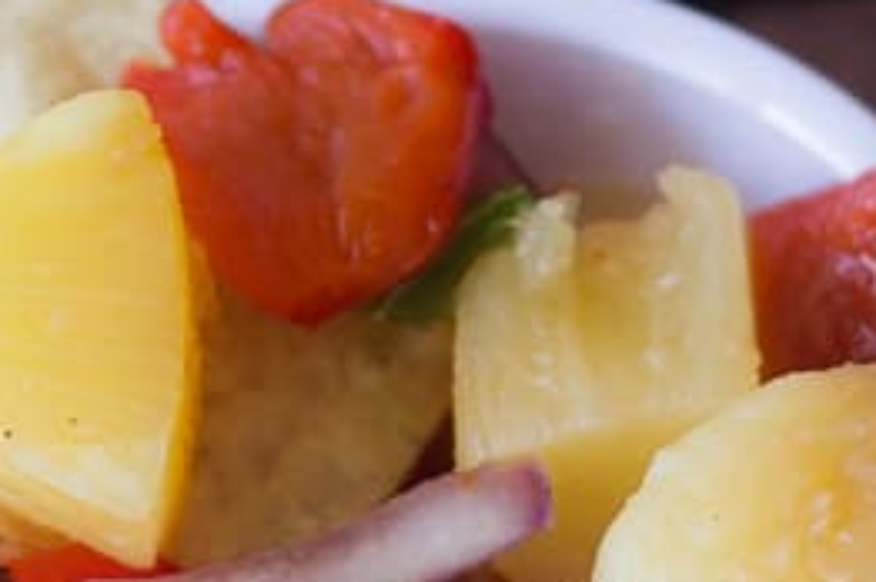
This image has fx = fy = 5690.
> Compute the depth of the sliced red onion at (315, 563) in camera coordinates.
37 centimetres
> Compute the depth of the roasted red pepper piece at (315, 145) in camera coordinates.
38 centimetres
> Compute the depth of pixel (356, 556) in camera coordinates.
37 centimetres
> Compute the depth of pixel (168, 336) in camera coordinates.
36 centimetres
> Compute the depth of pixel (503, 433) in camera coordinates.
37 centimetres
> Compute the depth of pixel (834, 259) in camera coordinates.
38 centimetres
